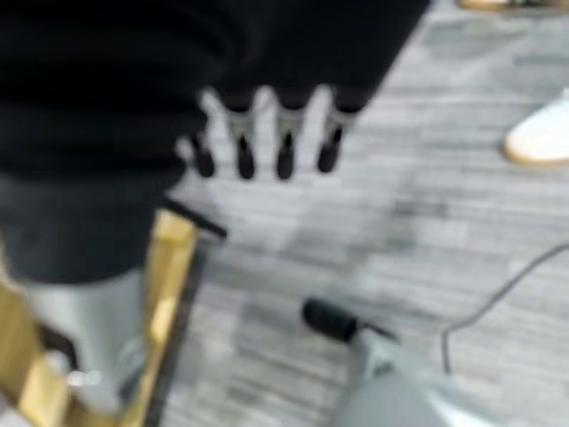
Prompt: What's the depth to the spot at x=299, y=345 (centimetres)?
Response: 61.8 cm

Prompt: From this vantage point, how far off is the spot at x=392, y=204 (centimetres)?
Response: 63.5 cm

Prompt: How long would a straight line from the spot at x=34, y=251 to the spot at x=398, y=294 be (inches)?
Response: 24.3 in

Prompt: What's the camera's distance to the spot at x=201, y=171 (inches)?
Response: 6.9 in

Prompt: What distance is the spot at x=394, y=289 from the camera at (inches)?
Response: 23.2 in

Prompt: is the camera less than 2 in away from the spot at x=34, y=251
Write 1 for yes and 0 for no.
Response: 0

